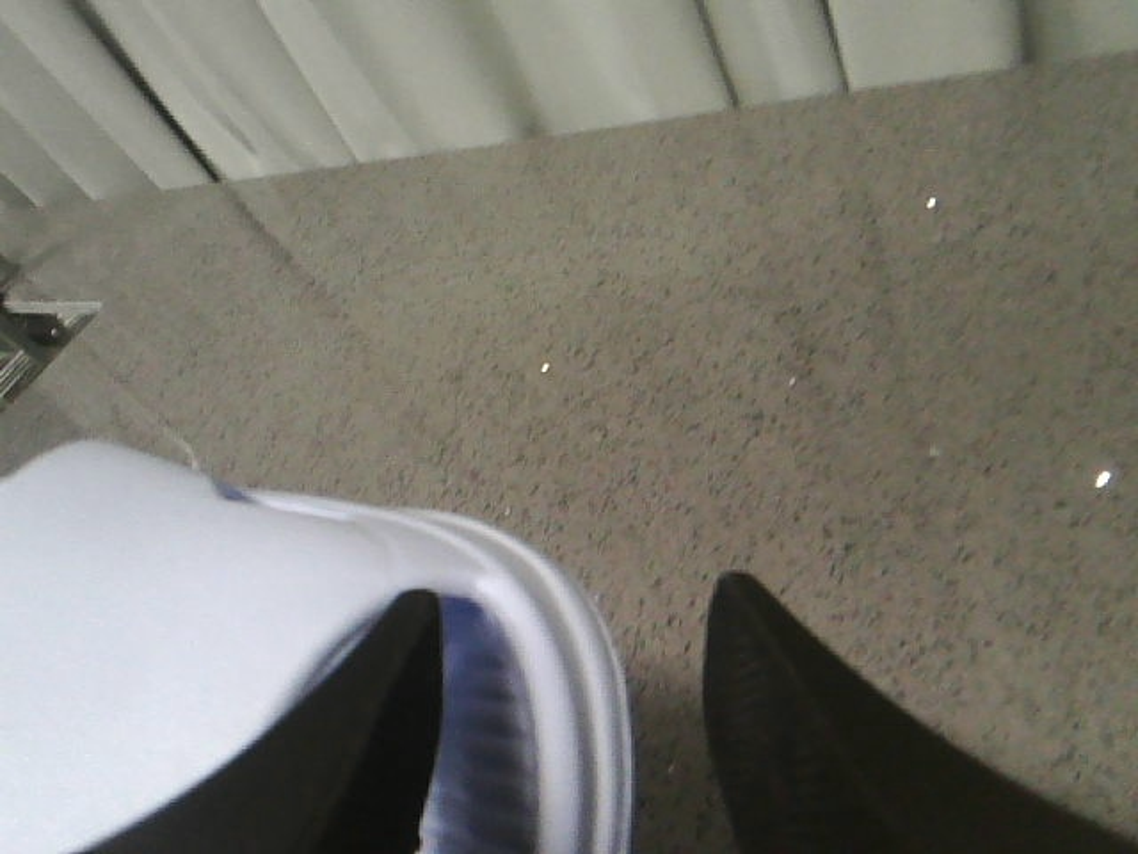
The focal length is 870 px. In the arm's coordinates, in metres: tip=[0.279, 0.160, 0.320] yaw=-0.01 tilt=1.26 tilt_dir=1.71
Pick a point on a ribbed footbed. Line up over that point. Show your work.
Ribbed footbed: pixel (482, 748)
Spot straight below the gripper: (639, 716)
Offset right in the picture ≈ -0.024 m
Offset up in the picture ≈ -0.002 m
Picture right, in the arm's axes = (cos(yaw), sin(yaw)) = (cos(-0.01), sin(-0.01)) = (1.000, -0.010)
Picture up, in the arm's axes = (-sin(yaw), cos(yaw)) = (0.010, 1.000)
Move = offset right * picture right + offset up * picture up = -0.024 * (1.000, -0.010) + (-0.002) * (0.010, 1.000) = (-0.024, -0.002) m
Target = tip + move = (0.279, 0.160) + (-0.024, -0.002) = (0.255, 0.158) m
Distance to move = sqrt((-0.024)^2 + (-0.002)^2) = 0.024 m
Lined up before moving (within 0.02 m)? 0.024 >= 0.02, so no
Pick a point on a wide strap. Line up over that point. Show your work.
Wide strap: pixel (159, 621)
Spot straight below the gripper: (639, 716)
Offset right in the picture ≈ -0.073 m
Offset up in the picture ≈ 0.021 m
Picture right, in the arm's axes = (cos(yaw), sin(yaw)) = (cos(-0.01), sin(-0.01)) = (1.000, -0.010)
Picture up, in the arm's axes = (-sin(yaw), cos(yaw)) = (0.010, 1.000)
Move = offset right * picture right + offset up * picture up = -0.073 * (1.000, -0.010) + 0.021 * (0.010, 1.000) = (-0.073, 0.022) m
Target = tip + move = (0.279, 0.160) + (-0.073, 0.022) = (0.206, 0.182) m
Distance to move = sqrt((-0.073)^2 + 0.022^2) = 0.076 m
Lined up before moving (within 0.02 m)? 0.076 >= 0.02, so no
